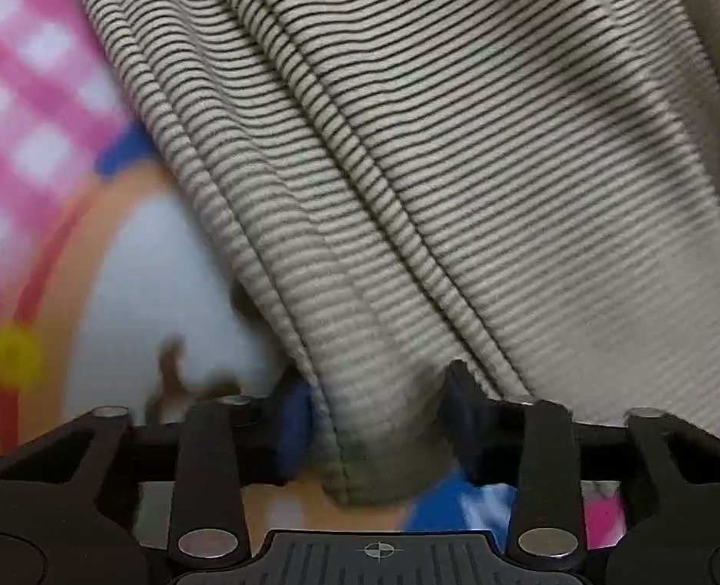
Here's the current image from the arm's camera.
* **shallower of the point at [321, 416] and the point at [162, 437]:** The point at [162, 437]
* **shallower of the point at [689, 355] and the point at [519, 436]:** The point at [519, 436]
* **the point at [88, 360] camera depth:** 147 mm
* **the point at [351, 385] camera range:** 138 mm
